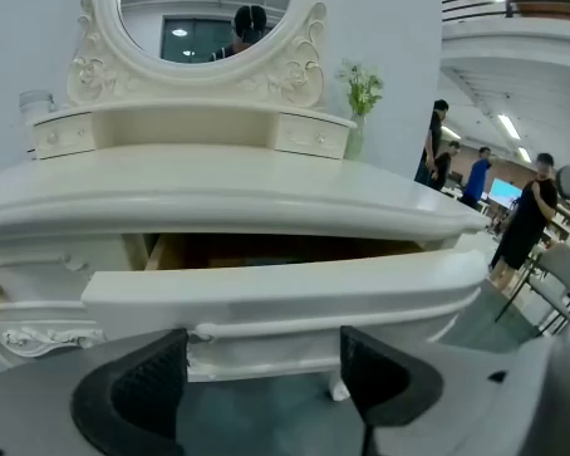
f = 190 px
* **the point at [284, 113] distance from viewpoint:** 348 mm
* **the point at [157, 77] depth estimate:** 305 mm
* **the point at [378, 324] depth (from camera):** 90 mm
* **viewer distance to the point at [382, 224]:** 141 mm
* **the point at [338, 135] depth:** 398 mm
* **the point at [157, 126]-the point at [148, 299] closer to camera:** the point at [148, 299]
